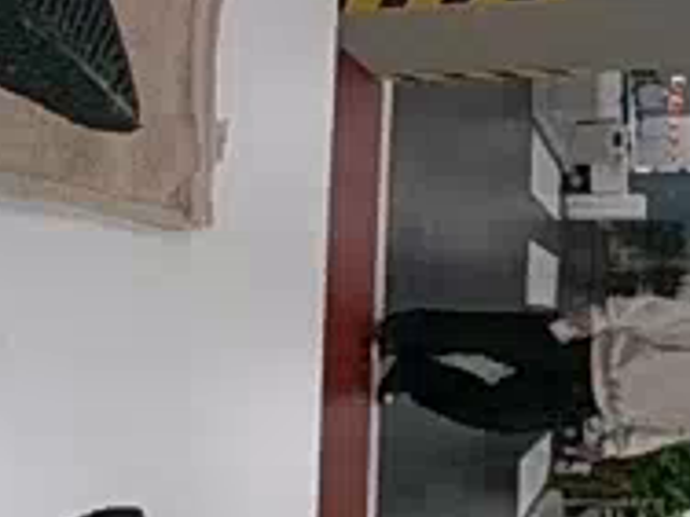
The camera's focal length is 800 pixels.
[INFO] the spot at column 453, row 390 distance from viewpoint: 3.10 meters
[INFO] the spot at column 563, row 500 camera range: 8.36 meters
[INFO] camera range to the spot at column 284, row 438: 0.59 meters
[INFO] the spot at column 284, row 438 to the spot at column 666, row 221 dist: 8.54 meters
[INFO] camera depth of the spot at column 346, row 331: 2.91 meters
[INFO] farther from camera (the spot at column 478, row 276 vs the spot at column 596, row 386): the spot at column 478, row 276
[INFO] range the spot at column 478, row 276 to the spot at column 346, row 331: 2.24 meters
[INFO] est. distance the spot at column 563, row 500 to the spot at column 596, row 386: 6.14 meters
